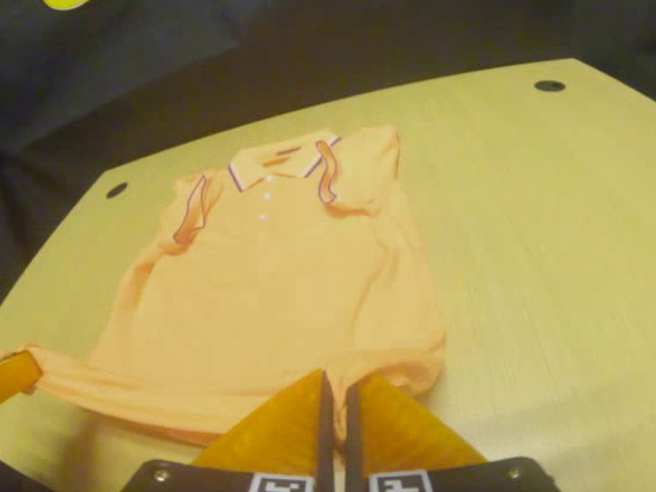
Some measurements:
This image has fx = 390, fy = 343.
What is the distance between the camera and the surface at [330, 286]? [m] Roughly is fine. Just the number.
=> 0.32
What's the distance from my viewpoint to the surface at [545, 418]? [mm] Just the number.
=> 183
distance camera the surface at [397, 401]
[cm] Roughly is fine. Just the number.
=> 12
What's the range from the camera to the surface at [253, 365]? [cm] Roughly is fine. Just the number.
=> 28
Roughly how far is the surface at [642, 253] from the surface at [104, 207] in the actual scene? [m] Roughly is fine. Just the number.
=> 0.77
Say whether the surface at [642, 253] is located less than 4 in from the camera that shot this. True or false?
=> false
